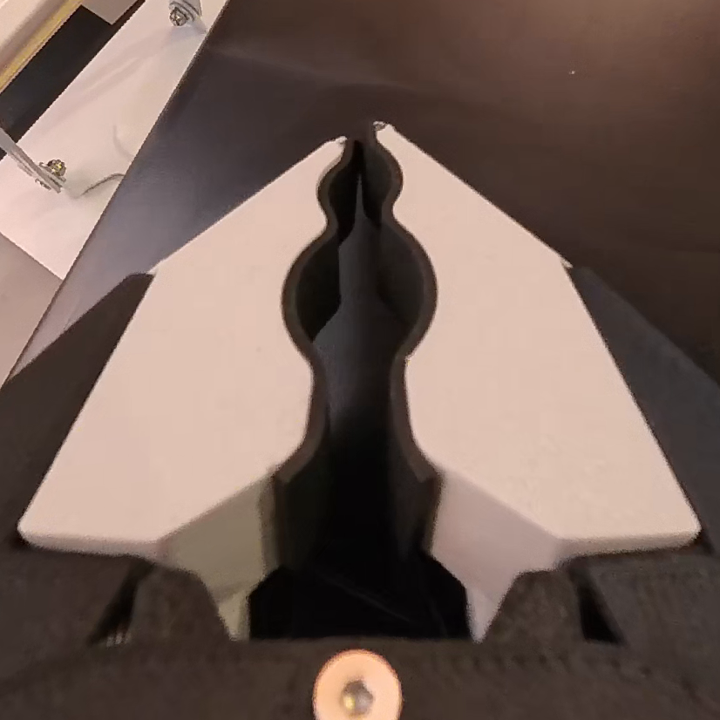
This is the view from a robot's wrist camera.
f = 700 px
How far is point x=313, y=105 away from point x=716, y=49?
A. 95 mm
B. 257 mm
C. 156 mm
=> A
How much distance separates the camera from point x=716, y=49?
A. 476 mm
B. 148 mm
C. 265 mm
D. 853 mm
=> B
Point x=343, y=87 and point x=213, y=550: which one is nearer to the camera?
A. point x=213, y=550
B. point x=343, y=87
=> A
